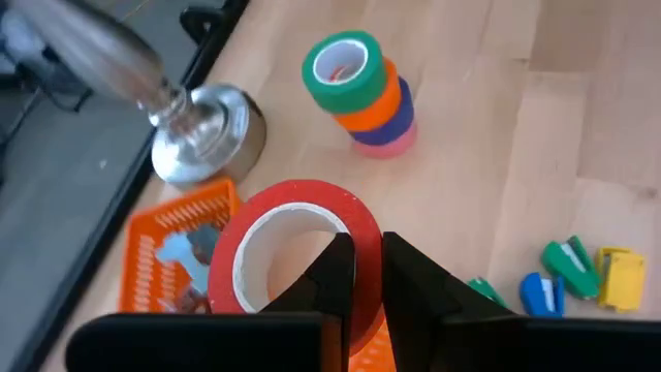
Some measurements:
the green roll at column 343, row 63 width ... 2.2 in.
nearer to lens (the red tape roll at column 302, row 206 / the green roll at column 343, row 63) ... The red tape roll.
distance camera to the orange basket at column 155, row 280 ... 11.6 in.
